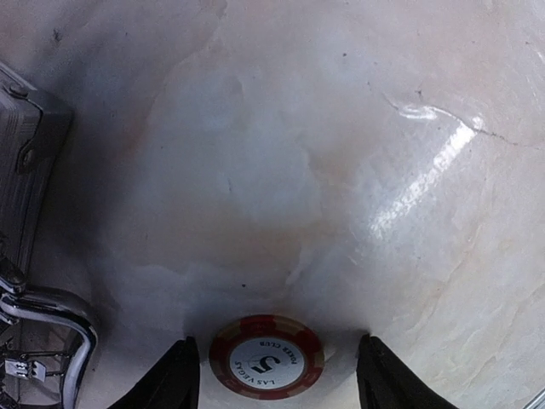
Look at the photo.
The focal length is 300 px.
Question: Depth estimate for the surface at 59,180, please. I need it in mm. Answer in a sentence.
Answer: I'd estimate 82 mm.

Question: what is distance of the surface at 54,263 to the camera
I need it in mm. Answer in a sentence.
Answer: It's 89 mm away.

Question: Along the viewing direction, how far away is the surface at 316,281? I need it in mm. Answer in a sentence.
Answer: Its depth is about 88 mm.

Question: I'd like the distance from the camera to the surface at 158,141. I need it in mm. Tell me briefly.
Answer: 79 mm from the camera.

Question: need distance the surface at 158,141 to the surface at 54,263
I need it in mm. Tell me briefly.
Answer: 64 mm or so.

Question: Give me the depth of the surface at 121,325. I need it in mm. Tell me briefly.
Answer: Roughly 95 mm from the viewpoint.

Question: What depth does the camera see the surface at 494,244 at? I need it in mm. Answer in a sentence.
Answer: The depth is 85 mm.

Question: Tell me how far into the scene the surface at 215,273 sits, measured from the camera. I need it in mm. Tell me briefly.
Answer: Roughly 88 mm.

